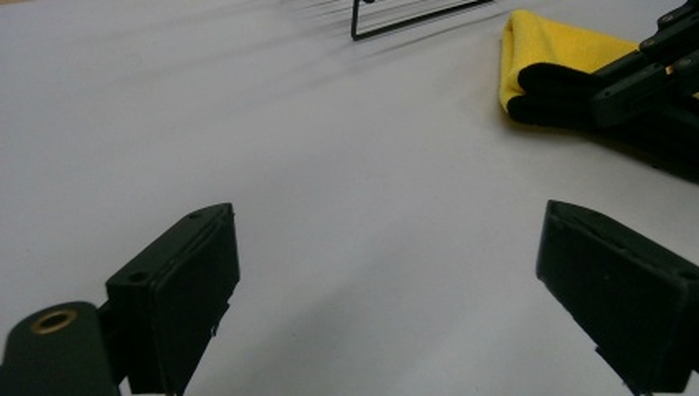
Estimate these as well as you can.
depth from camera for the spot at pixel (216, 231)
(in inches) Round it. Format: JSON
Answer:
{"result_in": 3}
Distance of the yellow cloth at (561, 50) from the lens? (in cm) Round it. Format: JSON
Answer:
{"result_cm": 29}
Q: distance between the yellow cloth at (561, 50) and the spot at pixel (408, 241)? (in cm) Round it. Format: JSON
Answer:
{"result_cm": 23}
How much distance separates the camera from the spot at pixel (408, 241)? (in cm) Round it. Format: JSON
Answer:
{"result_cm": 18}
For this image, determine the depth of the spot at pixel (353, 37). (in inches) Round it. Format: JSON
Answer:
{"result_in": 11}
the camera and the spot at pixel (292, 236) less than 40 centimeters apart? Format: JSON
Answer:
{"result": true}
